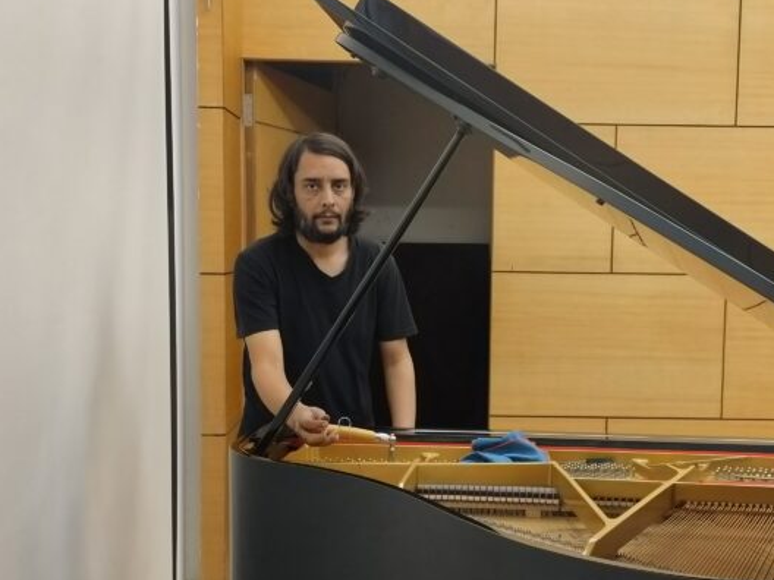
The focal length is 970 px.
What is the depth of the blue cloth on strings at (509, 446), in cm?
208.0
